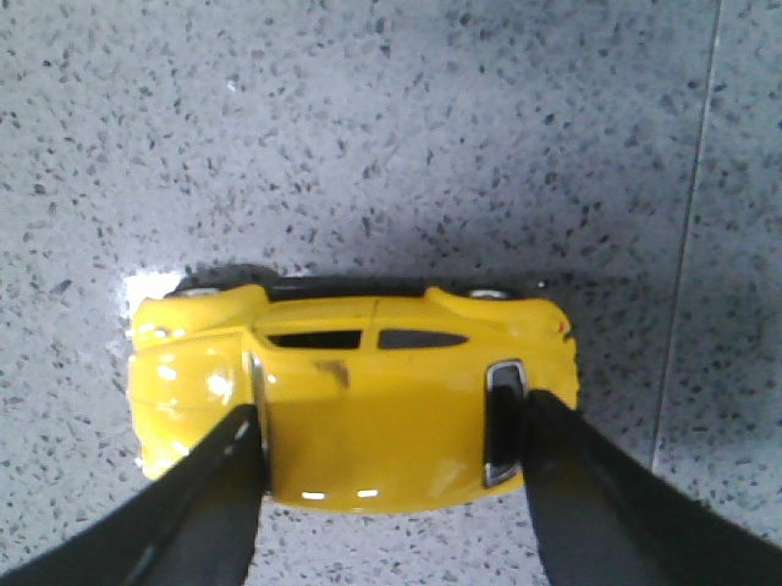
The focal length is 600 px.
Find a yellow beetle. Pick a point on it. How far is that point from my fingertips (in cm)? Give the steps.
Where the fingertips would meet: pixel (402, 443), depth ≈ 11.7 cm
Yellow beetle: pixel (386, 397), depth ≈ 11.5 cm
Forward = object depth − fingertip depth = 11.5 − 11.7 = -0.2 cm
Right of the fingertips ≈ -0.3 cm
Down from the fingertips ≈ -0.9 cm
Straight-line distance = √(forward² + right² + down²) = √((-0.2)² + (-0.3)² + (-0.9)²) = 1.0 cm
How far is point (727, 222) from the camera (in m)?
0.144
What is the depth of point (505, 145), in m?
0.144
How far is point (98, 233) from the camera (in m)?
0.154
